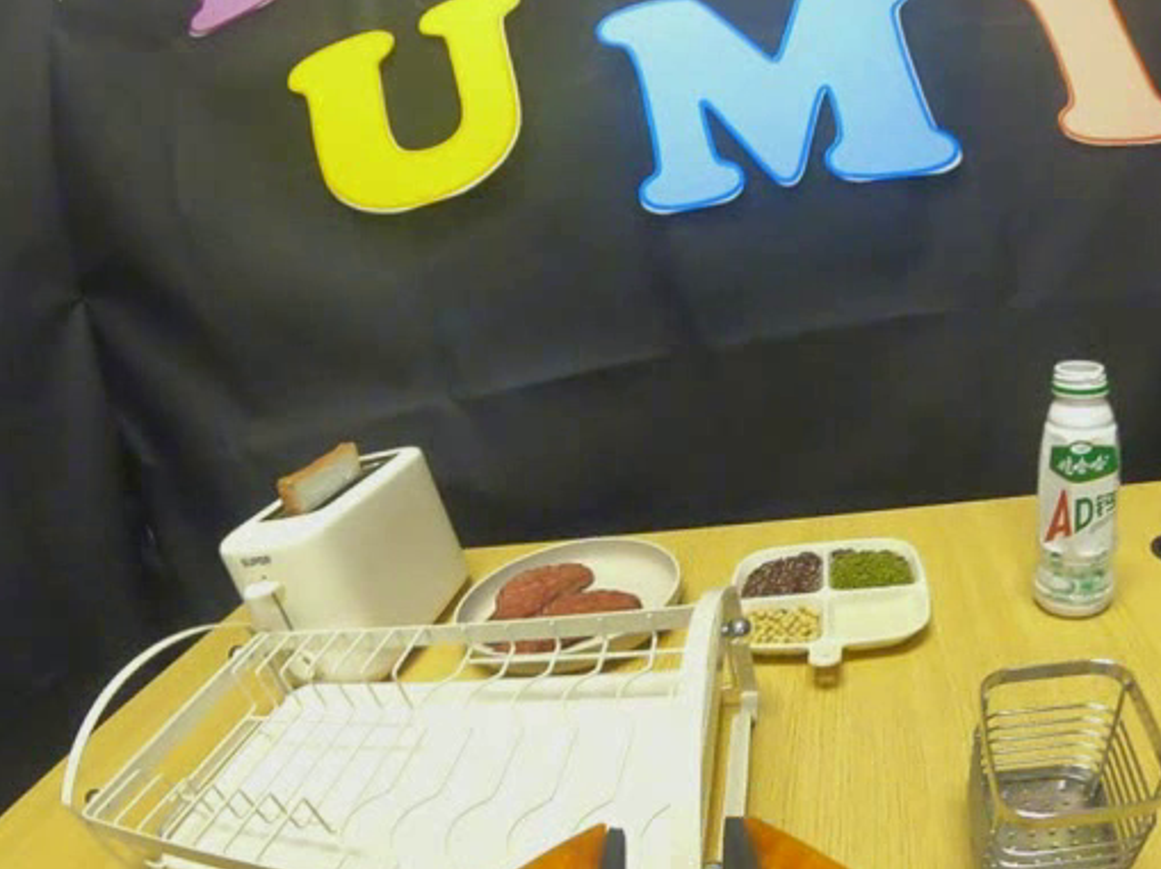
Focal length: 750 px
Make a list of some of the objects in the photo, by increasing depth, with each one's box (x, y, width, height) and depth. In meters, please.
- white green bottle: [1033, 360, 87, 258], 0.427 m
- white plate: [728, 538, 203, 119], 0.523 m
- bread slice: [278, 442, 85, 73], 0.590 m
- white toaster: [219, 447, 249, 233], 0.611 m
- white plate: [452, 538, 230, 135], 0.685 m

